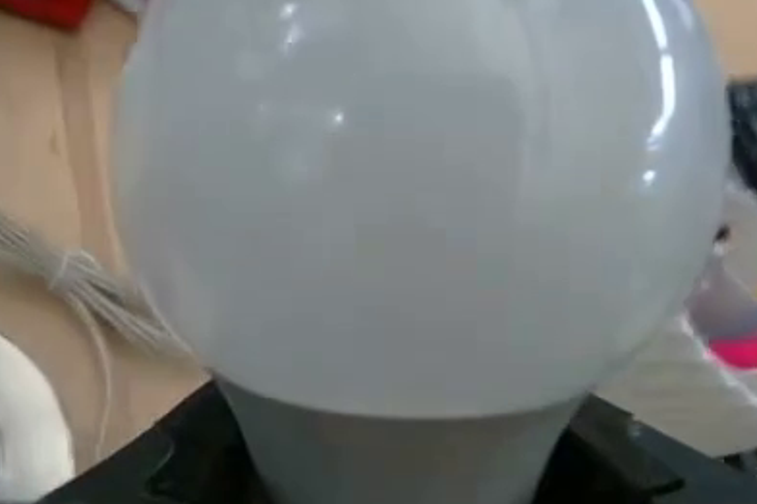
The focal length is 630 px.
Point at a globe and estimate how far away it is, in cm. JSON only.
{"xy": [420, 151], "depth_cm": 5.3}
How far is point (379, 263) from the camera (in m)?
0.054
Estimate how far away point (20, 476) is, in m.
0.216
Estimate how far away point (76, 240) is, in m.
0.301
